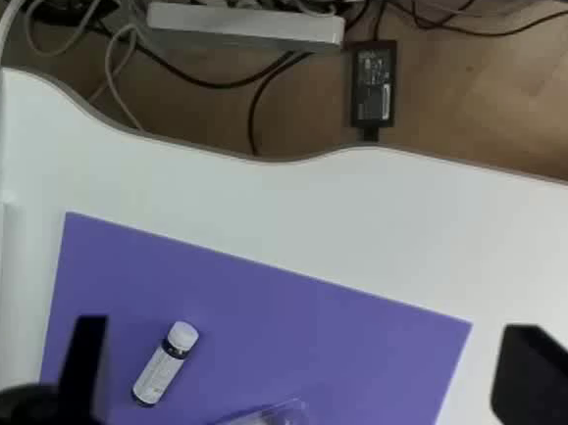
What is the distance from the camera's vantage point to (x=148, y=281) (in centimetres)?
57.2

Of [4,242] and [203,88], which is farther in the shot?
[203,88]

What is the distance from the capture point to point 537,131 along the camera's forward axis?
50.39 inches

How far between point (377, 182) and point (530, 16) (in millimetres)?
817

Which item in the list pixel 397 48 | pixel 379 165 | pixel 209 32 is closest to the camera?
pixel 379 165

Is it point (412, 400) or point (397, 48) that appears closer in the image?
point (412, 400)

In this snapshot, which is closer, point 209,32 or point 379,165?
point 379,165

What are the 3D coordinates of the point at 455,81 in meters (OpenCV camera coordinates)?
(0.277, -0.214, 1.268)

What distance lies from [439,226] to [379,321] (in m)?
0.086

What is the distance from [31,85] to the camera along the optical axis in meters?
0.541

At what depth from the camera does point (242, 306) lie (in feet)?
1.871

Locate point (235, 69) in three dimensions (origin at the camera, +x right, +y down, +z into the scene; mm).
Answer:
(-85, -244, 1249)

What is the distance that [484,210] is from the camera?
1.773 ft

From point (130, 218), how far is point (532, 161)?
0.905 m

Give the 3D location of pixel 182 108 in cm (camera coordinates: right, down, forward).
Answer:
(-17.9, -18.3, 126.9)

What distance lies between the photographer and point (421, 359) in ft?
1.877

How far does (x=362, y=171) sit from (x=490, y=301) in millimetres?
135

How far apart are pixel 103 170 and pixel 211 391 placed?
0.669 feet

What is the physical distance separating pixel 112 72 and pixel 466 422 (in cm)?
90.8

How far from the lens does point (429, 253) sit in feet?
1.805

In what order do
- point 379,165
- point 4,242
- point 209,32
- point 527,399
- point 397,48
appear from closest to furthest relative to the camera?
point 527,399, point 379,165, point 4,242, point 209,32, point 397,48

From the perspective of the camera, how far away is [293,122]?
1.263 meters

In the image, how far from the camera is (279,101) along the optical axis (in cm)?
125.8
